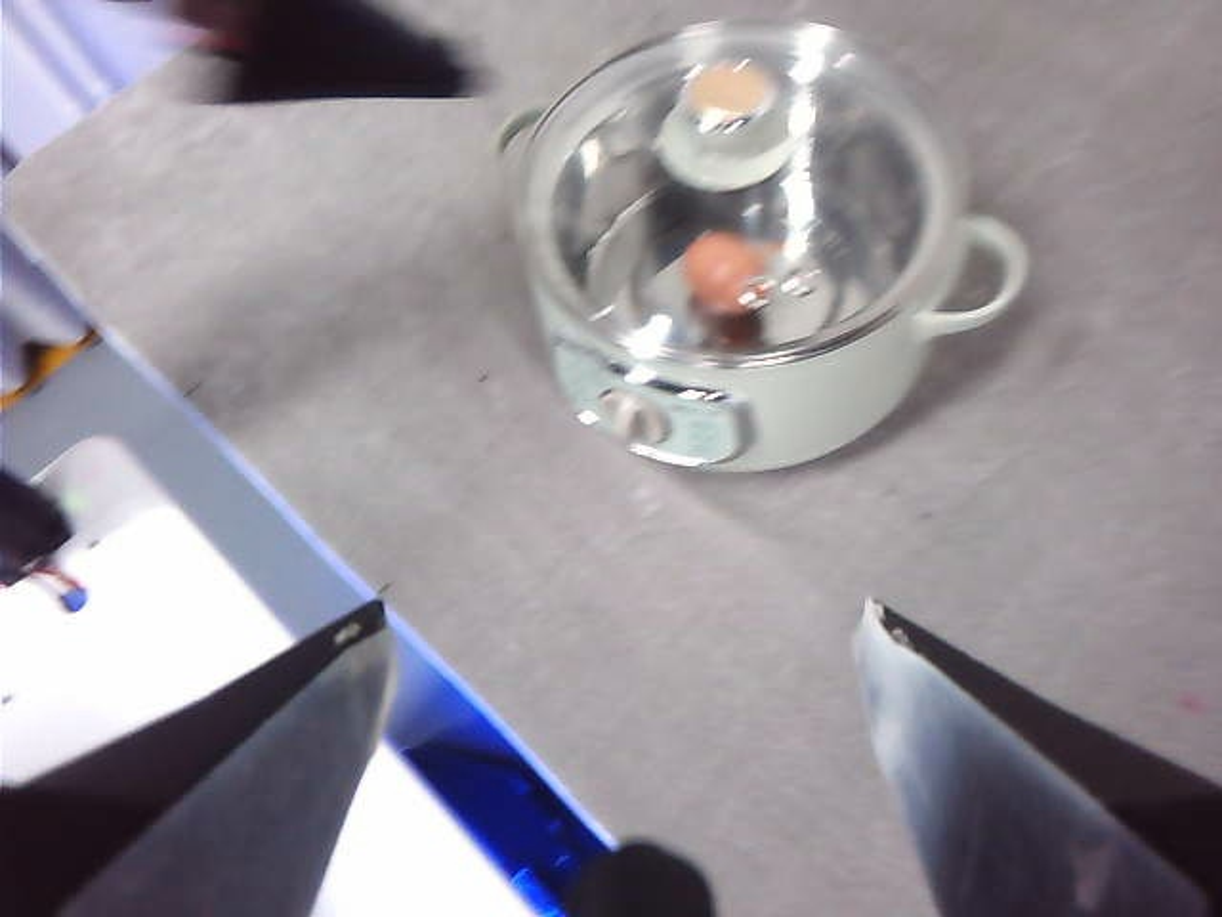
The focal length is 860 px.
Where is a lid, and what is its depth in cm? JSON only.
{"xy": [737, 182], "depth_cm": 42.7}
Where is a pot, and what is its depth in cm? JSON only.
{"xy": [753, 268], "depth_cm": 44.5}
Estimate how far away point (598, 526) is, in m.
0.532
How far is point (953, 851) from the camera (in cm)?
10.2
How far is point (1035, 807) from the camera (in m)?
0.086
